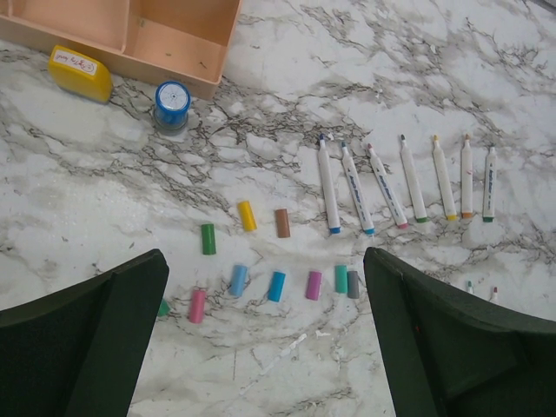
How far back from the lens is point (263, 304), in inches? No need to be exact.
14 in
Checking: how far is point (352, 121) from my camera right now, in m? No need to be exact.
0.40 m
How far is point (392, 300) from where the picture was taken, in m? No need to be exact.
0.11 m
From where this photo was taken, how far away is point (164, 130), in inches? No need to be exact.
13 in
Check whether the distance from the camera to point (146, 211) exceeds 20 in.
No
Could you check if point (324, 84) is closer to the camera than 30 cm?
No
